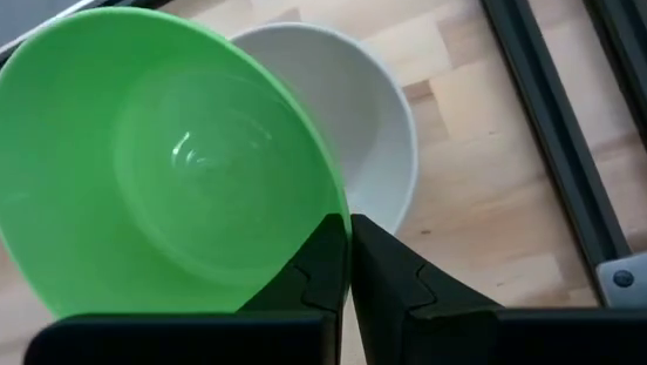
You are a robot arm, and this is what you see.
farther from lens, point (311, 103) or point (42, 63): point (311, 103)
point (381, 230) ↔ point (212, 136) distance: 81 mm
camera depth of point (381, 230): 95 mm
